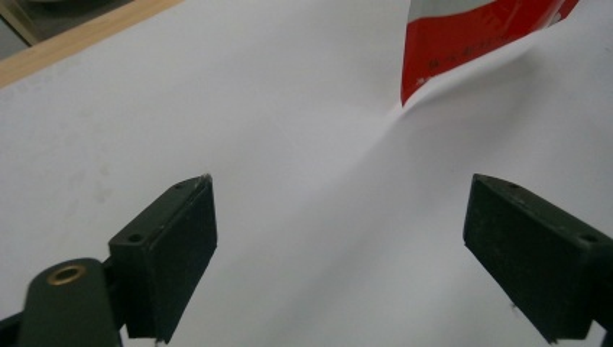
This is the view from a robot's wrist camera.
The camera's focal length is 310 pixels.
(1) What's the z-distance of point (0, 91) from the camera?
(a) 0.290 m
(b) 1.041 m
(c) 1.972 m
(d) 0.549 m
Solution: a
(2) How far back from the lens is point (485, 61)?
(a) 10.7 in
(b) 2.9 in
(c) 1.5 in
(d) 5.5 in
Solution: a
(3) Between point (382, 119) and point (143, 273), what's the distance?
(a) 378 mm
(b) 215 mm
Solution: b
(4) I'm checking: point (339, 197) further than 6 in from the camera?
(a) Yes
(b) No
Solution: a
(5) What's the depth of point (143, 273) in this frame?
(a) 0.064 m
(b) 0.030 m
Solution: a
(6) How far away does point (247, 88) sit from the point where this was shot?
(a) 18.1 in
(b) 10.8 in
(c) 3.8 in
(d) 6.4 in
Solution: b
